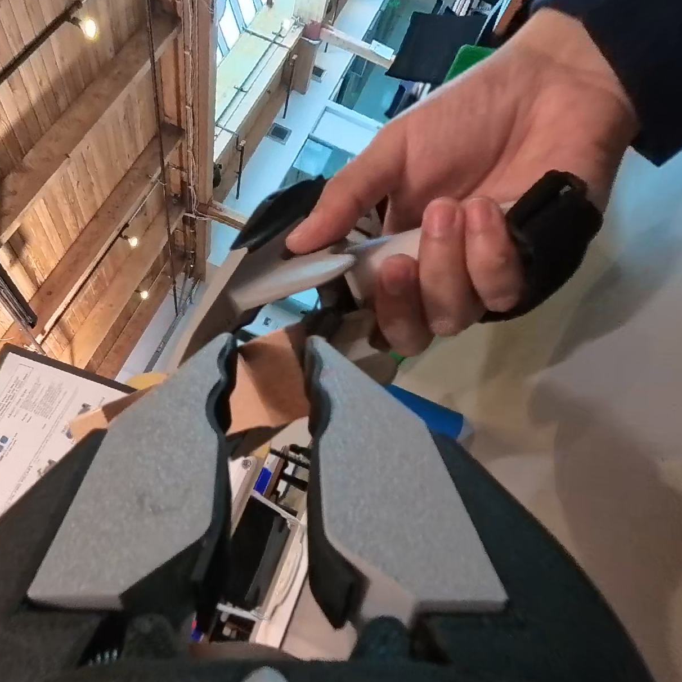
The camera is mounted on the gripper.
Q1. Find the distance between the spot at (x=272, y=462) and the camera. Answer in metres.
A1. Roughly 2.530 m.

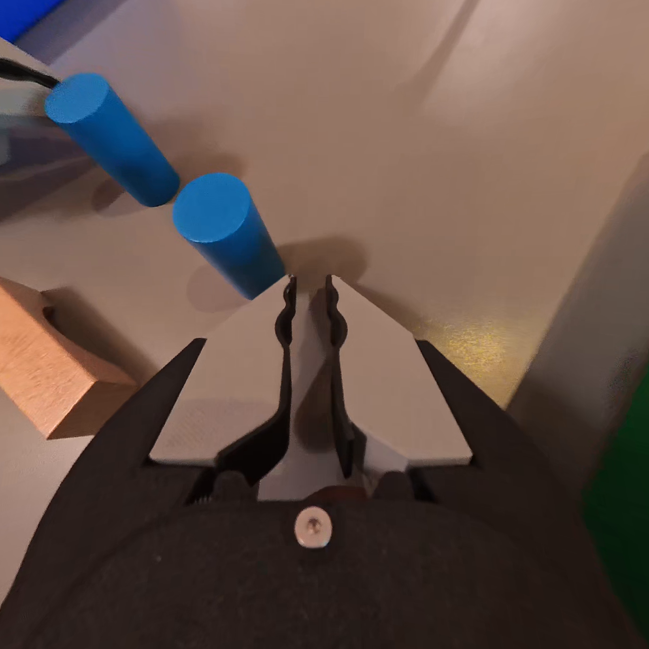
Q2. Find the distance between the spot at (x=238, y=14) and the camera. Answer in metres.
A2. Roughly 0.221 m.

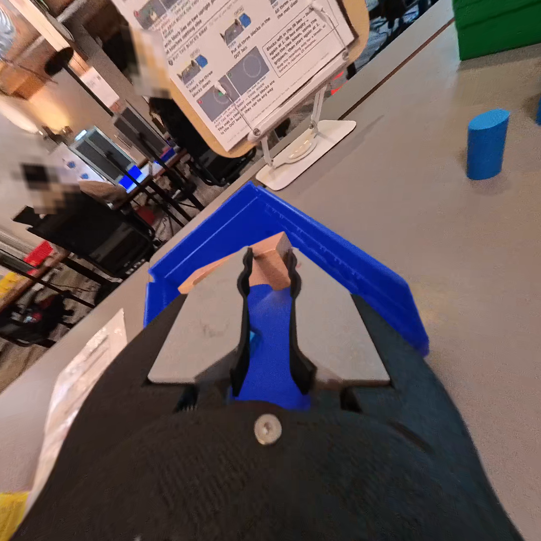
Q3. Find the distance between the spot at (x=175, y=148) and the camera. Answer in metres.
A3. Roughly 1.995 m.

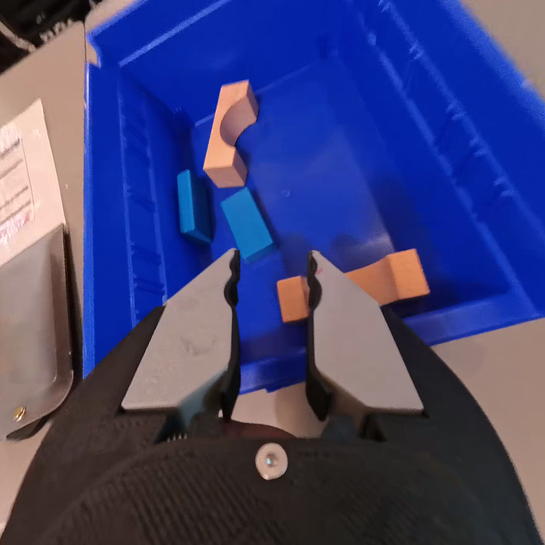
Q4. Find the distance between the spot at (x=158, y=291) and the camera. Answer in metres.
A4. Roughly 0.185 m.

